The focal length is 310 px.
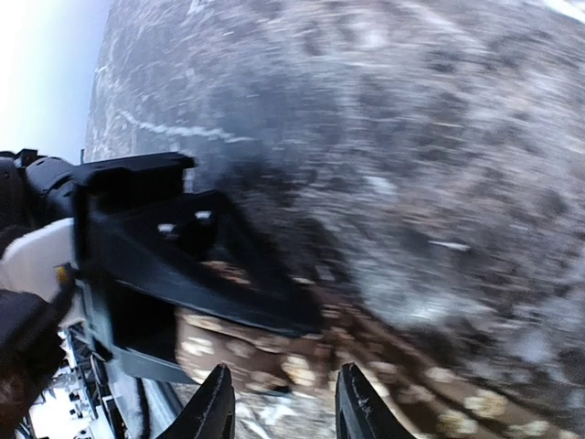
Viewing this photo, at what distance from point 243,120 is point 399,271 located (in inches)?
4.00

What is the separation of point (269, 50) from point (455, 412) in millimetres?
164

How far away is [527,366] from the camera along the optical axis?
2.51 inches

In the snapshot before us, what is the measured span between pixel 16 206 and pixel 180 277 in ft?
0.37

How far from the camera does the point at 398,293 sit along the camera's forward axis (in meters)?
0.10

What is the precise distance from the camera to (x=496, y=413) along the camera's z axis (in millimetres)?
69

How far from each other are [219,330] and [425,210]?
0.259 feet

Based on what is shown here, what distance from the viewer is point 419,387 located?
3.54 inches

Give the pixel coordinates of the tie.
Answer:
(265, 352)

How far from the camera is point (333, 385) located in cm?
10.8

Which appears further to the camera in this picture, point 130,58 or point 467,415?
point 130,58

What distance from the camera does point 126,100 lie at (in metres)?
0.30

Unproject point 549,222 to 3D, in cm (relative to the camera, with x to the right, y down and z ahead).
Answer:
(6.9, 0.1, 6.1)

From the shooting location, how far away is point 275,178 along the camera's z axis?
134 millimetres

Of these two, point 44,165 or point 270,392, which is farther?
point 44,165

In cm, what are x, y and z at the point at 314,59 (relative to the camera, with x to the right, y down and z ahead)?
(1.2, -6.3, 11.3)

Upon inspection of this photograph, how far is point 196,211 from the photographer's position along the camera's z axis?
0.13 m

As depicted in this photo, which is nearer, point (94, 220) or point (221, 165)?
point (94, 220)
